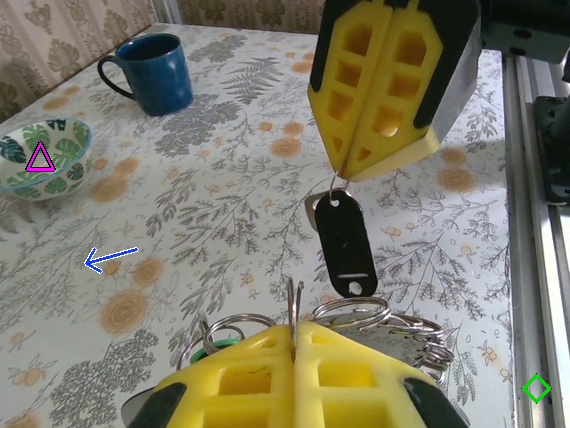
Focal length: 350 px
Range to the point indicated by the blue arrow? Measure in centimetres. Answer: The camera sees the point indicated by the blue arrow at a depth of 33.9 centimetres.
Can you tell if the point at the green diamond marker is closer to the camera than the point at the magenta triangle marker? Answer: yes
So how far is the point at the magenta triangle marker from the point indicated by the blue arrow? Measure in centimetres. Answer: distance from the point at the magenta triangle marker to the point indicated by the blue arrow is roughly 18.2 centimetres
